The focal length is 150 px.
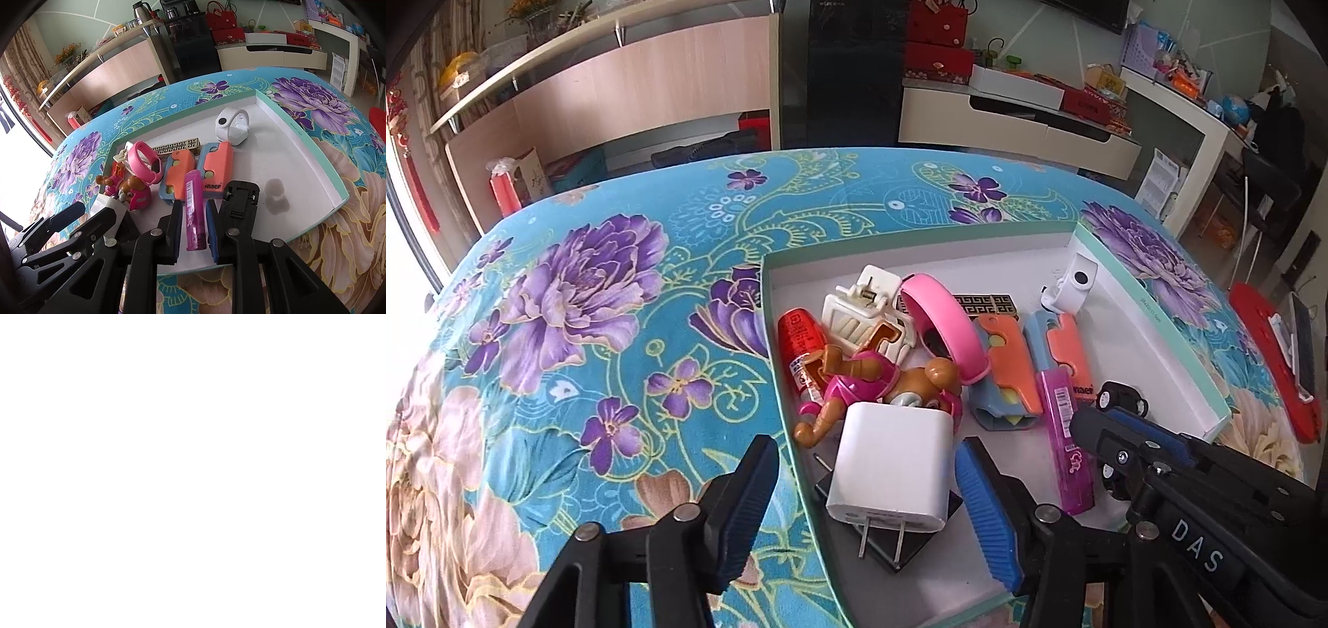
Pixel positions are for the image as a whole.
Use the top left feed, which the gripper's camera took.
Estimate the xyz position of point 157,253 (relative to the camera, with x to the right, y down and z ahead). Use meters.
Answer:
(-0.018, 0.045, 0.065)

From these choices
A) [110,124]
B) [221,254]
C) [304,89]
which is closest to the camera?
[221,254]

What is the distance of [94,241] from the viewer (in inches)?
3.55

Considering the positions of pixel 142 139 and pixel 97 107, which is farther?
pixel 97 107

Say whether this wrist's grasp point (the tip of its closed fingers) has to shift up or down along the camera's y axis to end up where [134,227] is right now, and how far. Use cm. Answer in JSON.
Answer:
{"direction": "down", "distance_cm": 3.6}

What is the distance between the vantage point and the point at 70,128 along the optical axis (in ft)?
3.764

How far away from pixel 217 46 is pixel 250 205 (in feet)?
4.657

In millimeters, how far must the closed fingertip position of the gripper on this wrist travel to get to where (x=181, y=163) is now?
67

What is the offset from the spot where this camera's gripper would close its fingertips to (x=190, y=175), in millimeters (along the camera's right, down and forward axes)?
(-3, -27, 20)

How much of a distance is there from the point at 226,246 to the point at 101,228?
0.341 feet

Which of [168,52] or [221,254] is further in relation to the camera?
[168,52]

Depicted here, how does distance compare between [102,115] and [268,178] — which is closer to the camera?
[268,178]

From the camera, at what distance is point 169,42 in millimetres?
1015

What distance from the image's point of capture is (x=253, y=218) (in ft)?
0.383

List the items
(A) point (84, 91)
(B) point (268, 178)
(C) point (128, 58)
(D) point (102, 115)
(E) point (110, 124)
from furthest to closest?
1. (A) point (84, 91)
2. (C) point (128, 58)
3. (D) point (102, 115)
4. (E) point (110, 124)
5. (B) point (268, 178)

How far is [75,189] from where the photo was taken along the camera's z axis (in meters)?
0.257

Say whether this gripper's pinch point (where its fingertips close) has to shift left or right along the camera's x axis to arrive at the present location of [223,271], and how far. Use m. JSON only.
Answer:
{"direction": "right", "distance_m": 0.029}

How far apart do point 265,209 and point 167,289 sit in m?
0.137

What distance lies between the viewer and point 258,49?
0.900 m

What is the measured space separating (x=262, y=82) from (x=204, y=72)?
3.338 ft

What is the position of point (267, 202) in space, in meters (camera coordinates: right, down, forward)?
(0.081, 0.039, 0.142)

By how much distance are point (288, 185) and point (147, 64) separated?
1.492 m

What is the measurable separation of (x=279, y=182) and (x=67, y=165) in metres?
0.524

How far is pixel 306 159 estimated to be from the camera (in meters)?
0.151

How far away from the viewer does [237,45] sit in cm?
92.4

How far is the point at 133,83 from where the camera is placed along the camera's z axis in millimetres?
1268

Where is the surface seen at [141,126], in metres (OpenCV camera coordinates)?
(-0.114, -0.088, 0.308)
